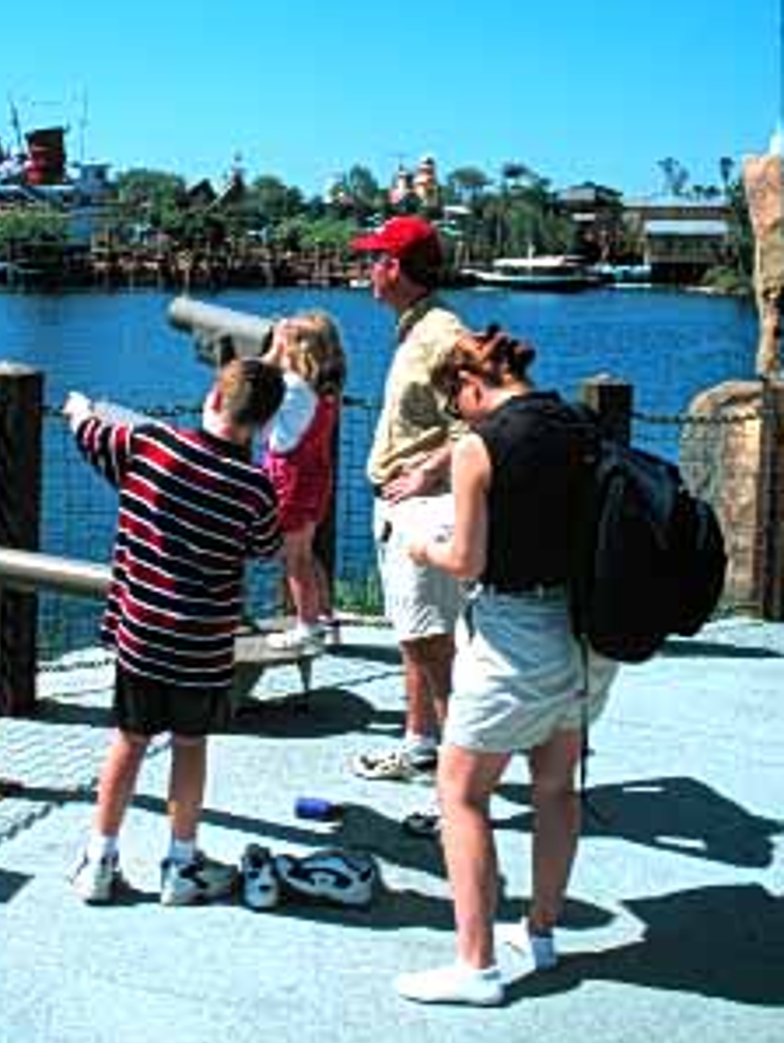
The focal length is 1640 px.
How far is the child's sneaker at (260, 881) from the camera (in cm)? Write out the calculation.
Edge pixels: (257, 843), (260, 912)
Physical size across the view ≈ 16.1 cm
Size in pixels = sqrt((260 - 257)^2 + (912 - 843)^2) = 69 px
Distance = focal length * physical size / size in pixels = 1640 * 16.1 / 69 = 382.7 cm
